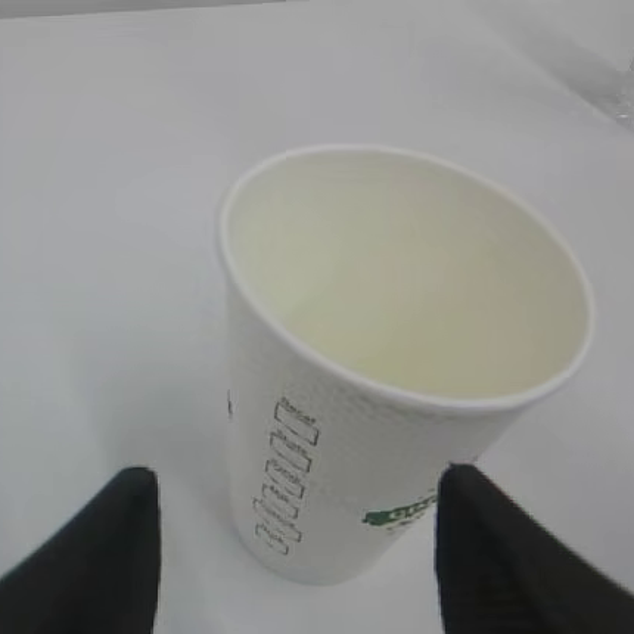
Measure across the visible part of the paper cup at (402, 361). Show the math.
Actual size ≈ 8.0 cm
Edge pixels: (231, 369), (584, 354)
Size in pixels = √((584 - 231)² + (369 - 354)²) = 353 px
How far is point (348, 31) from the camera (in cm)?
51.2
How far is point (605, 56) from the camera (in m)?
0.552
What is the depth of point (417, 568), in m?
0.246
